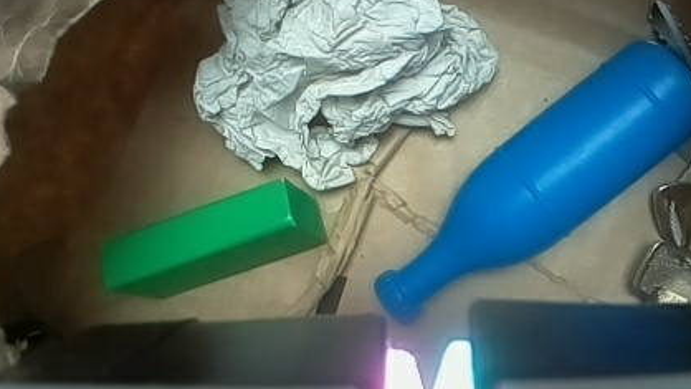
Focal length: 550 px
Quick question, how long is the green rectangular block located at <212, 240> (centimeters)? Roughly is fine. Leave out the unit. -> 7
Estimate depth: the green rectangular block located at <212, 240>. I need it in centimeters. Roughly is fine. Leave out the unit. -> 16
